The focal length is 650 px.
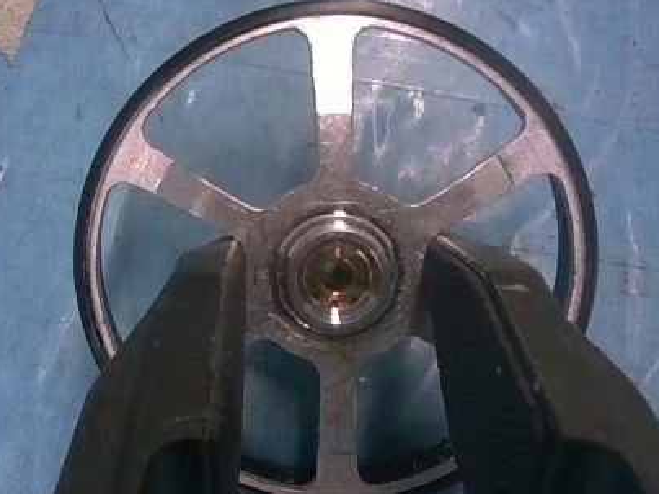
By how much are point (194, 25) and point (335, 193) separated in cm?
6.5

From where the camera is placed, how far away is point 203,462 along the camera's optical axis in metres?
0.065

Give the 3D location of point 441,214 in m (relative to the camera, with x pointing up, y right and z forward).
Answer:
(0.006, 0.019, 0.113)

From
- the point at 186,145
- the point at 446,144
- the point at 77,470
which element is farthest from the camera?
the point at 446,144

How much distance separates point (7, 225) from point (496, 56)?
10.4cm

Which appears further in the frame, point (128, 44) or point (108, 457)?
point (128, 44)

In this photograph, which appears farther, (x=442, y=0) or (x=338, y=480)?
(x=442, y=0)

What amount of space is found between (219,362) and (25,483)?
0.070 metres

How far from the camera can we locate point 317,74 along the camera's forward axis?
10.7cm

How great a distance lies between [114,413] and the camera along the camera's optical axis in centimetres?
6.6

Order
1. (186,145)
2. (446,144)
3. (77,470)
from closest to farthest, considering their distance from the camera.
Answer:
(77,470) < (186,145) < (446,144)

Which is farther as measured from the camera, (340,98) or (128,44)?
(128,44)

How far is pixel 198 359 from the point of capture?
7.1 cm

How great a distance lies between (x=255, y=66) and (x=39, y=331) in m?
0.073

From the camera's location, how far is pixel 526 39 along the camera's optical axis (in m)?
0.147

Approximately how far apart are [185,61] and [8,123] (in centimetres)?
4.8

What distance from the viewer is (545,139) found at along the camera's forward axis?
121 mm

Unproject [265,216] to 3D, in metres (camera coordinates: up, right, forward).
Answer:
(0.005, -0.011, 0.112)

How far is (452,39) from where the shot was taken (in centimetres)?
11.6

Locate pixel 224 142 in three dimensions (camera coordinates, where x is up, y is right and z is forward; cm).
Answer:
(2.2, -2.2, 13.4)

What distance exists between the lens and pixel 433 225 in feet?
0.367

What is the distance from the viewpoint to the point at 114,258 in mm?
127

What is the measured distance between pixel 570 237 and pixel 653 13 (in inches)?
2.57
